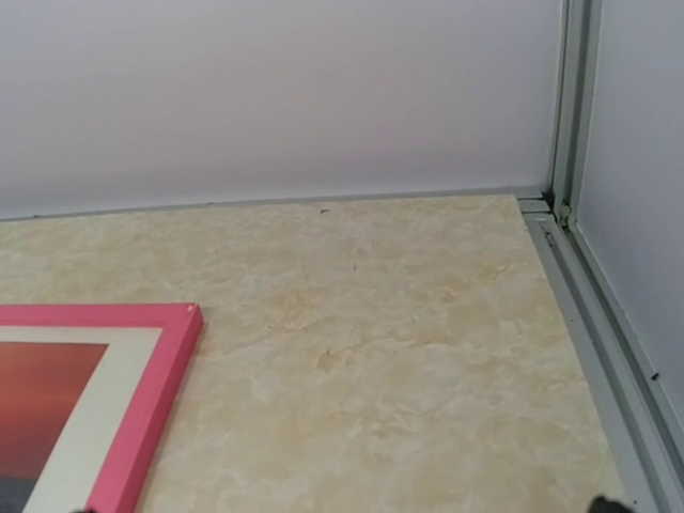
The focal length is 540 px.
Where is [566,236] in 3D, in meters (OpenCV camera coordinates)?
(0.242, -0.021, 0.546)

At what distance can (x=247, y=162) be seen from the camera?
0.600 meters

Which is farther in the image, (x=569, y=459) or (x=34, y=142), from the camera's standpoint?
(x=34, y=142)

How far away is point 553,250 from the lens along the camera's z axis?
49.8 centimetres

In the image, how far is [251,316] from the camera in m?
0.431

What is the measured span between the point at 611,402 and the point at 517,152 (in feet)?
1.051

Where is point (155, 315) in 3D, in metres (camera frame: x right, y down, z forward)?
(-0.142, 0.046, 0.417)

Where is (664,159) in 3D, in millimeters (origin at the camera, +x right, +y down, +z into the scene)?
(244, -72, 366)

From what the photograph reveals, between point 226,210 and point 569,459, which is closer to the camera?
point 569,459

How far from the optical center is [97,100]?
22.26 inches

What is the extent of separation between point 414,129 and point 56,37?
40.0cm

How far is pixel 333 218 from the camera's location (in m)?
0.546

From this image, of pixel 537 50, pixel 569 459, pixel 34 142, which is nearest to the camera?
pixel 569 459

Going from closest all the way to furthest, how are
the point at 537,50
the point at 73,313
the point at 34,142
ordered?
the point at 73,313 → the point at 537,50 → the point at 34,142

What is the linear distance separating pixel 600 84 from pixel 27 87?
24.09 inches

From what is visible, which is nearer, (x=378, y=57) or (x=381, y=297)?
(x=381, y=297)

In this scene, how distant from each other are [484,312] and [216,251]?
0.256m

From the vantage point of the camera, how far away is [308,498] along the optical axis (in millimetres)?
292

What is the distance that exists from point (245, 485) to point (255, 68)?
40.5 centimetres

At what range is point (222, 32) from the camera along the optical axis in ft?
1.708

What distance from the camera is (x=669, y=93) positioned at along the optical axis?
34.9cm

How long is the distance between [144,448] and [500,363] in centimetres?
24.0

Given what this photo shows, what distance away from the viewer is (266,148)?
0.589 metres
